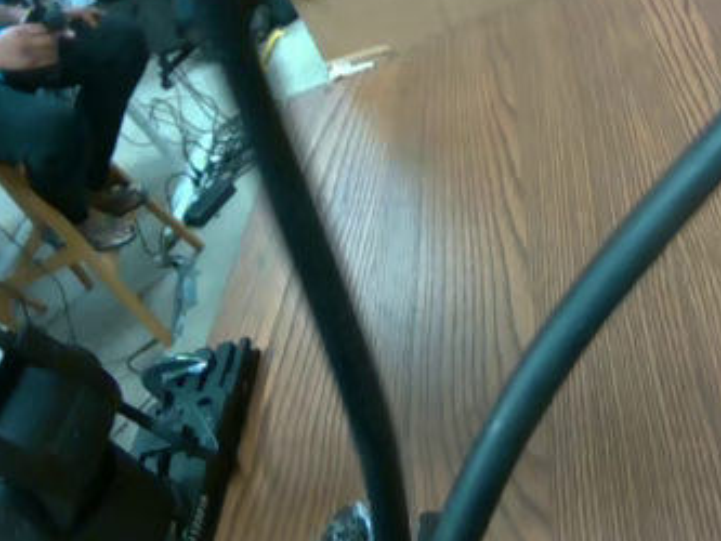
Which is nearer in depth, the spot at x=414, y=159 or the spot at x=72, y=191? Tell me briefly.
The spot at x=414, y=159 is in front.
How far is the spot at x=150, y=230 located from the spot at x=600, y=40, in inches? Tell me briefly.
Approximately 87.8 inches.
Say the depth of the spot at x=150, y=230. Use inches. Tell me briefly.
The camera is 103.1 inches from the spot at x=150, y=230.
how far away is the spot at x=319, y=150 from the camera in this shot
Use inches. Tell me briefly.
Approximately 27.7 inches.
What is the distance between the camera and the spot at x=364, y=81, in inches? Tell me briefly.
I'd say 30.3 inches.
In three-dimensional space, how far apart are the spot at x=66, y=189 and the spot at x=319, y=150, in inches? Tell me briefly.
Around 54.3 inches, point to point.
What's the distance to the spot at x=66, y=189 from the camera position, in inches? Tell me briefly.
About 73.9 inches.
